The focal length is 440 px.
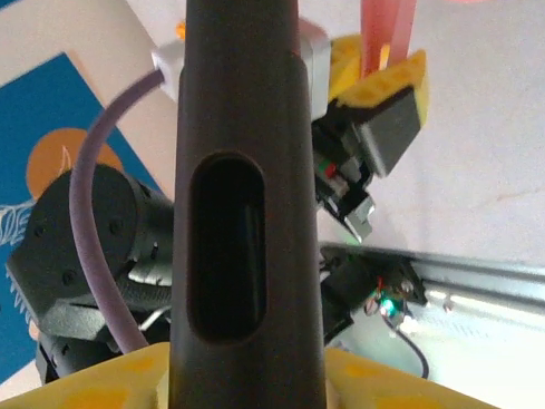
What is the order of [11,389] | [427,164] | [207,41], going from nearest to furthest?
[207,41], [427,164], [11,389]

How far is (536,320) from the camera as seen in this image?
396 mm

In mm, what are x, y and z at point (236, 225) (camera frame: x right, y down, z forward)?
(-5, 3, 61)

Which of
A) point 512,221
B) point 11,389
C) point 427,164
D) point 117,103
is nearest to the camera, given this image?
point 117,103

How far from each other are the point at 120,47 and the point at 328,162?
694mm

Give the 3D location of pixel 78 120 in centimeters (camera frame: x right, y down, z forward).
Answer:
(-34.1, -14.7, 74.9)

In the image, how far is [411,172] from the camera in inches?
16.10

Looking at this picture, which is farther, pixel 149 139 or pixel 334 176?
pixel 149 139

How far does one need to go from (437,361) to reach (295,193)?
640 mm

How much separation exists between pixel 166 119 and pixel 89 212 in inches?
27.75

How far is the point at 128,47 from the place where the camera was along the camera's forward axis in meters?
0.78

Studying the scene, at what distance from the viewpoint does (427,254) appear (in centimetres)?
47.4

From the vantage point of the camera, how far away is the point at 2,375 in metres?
0.68

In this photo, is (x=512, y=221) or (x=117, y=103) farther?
(x=512, y=221)

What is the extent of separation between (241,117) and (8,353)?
0.80 m

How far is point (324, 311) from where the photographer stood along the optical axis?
56.0 cm

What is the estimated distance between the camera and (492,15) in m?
0.26

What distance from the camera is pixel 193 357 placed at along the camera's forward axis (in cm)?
5.6

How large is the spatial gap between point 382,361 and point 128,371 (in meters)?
0.80

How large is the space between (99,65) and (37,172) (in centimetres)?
21.9

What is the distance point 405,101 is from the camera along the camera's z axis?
22.3 centimetres

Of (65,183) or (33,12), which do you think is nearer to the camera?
(65,183)

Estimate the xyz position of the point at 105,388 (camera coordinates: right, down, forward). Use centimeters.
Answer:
(-2.8, 3.1, 7.2)
